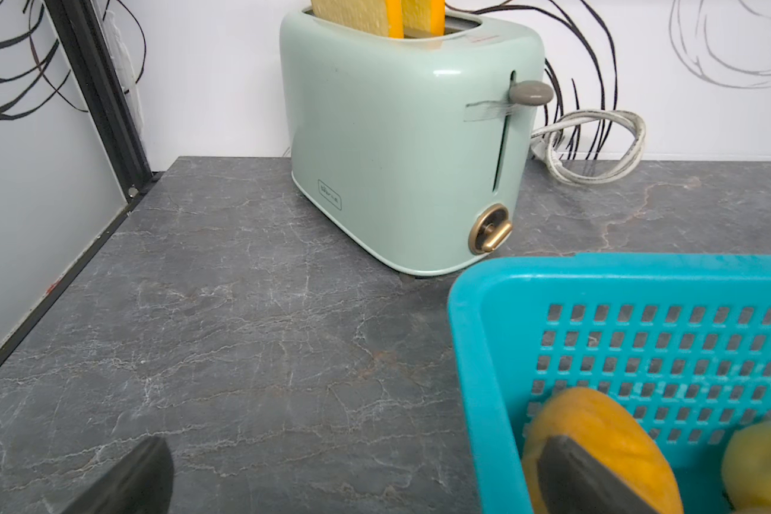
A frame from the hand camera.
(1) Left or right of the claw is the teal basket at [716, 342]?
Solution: right
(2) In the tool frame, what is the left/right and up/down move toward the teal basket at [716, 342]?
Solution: right: 6.7 in, down: 1.4 in
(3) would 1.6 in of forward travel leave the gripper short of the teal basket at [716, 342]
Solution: yes
